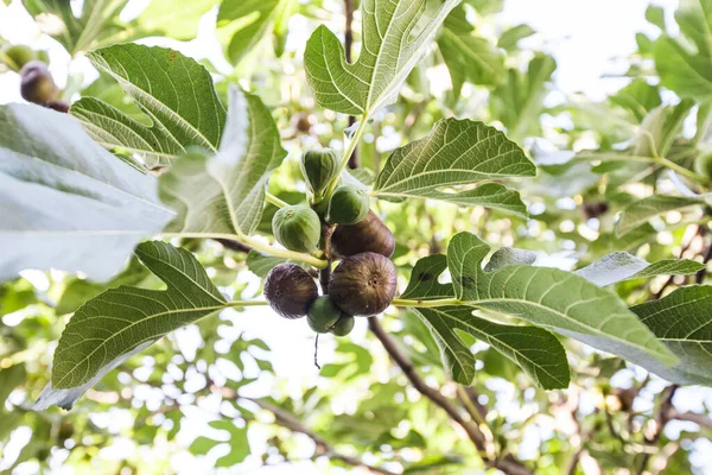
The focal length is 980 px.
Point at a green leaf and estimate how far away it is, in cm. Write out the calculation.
Pixel: (552, 302)
Opposite edges: (447, 257), (675, 359)
Size in the image = √((675 - 447)² + (359 - 257)²) = 250 px
Actual size ≈ 14.6 cm
Distance from the camera = focal length · actual size / size in the image = 980 · 14.6 / 250 = 57.2 cm
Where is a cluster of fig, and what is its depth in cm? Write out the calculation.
Pixel: (336, 240)
Opposite edges: (326, 150), (338, 335)
Size in the image = √((338 - 326)² + (335 - 150)²) = 185 px
Actual size ≈ 12.0 cm
Distance from the camera = focal length · actual size / size in the image = 980 · 12.0 / 185 = 63.6 cm
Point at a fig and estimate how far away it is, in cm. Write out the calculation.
Pixel: (363, 284)
Opposite edges: (332, 298), (394, 270)
Size in the image = √((394 - 332)² + (298 - 270)²) = 68 px
Actual size ≈ 4.4 cm
Distance from the camera = focal length · actual size / size in the image = 980 · 4.4 / 68 = 63.4 cm
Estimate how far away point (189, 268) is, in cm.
65.4
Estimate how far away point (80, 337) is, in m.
0.63
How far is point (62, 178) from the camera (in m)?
0.51
